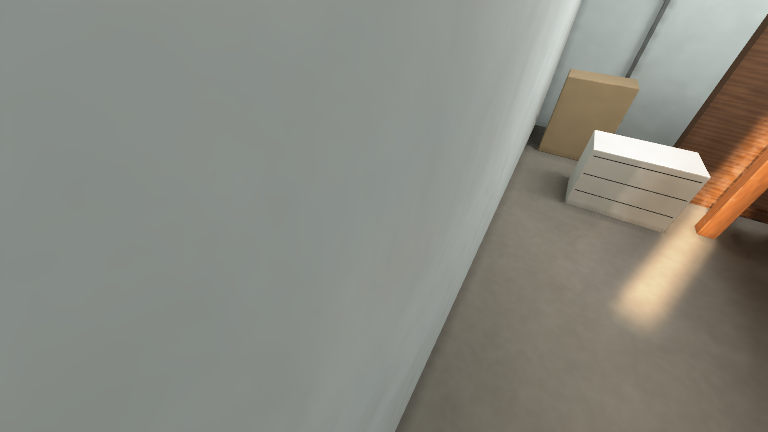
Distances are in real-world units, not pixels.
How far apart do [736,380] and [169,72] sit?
1925 millimetres

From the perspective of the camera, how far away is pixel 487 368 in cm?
118.2

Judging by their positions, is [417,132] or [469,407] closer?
[417,132]

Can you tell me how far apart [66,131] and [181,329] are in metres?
0.07

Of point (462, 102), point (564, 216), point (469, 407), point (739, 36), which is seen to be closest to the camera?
point (462, 102)

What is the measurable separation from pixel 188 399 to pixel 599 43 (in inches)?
129.60

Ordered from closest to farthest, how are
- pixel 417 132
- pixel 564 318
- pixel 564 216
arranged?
pixel 417 132 < pixel 564 318 < pixel 564 216

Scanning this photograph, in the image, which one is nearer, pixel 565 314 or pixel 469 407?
pixel 469 407

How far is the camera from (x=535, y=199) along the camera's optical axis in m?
2.05

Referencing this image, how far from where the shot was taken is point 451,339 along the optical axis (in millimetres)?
1266

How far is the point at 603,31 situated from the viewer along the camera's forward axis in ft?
7.90

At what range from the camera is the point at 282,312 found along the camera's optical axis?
0.480 feet

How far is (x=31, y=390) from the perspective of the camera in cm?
6.7

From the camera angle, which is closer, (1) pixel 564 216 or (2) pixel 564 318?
(2) pixel 564 318

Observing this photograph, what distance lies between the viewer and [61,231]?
6.2cm

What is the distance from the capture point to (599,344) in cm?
127.8

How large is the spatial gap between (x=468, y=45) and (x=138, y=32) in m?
0.25

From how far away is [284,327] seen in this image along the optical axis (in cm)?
15.3

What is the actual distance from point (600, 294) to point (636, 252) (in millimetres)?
465

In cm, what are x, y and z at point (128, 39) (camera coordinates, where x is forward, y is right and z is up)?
(6.1, -5.1, 3.5)

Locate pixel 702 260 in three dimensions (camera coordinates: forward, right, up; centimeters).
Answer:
(168.1, 174.6, -24.4)

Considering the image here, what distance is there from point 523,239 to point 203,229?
1865mm

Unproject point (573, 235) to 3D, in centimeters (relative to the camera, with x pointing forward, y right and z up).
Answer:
(179.2, 110.7, -11.4)
